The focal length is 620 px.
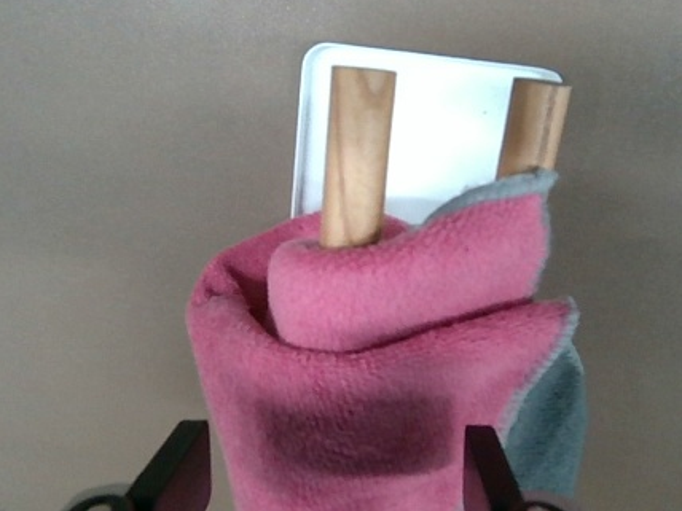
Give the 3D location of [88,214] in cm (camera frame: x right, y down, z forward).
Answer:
(-11.8, -1.9, 29.4)

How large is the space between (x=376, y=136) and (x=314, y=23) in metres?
0.13

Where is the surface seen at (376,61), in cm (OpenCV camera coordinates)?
(1.5, -8.0, 25.1)

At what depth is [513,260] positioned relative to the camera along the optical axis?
155mm

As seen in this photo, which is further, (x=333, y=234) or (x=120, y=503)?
(x=333, y=234)

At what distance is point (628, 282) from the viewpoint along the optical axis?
0.27 meters

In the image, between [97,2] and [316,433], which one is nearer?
[316,433]

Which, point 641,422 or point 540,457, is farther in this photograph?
point 641,422

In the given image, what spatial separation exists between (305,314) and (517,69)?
0.507 ft

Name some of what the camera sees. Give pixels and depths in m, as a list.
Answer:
- cloth (386, 328): 0.149 m
- tray (443, 120): 0.254 m

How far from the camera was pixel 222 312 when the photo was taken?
17.9 centimetres

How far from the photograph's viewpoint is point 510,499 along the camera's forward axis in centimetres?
12.1

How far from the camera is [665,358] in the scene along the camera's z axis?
0.28m

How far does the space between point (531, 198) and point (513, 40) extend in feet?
0.39

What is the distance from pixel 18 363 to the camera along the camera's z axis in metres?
0.33

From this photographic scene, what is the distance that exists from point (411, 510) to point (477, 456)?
1.49 inches

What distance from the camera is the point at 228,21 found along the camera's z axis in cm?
25.6

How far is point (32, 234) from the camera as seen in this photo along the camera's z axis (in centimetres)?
30.1
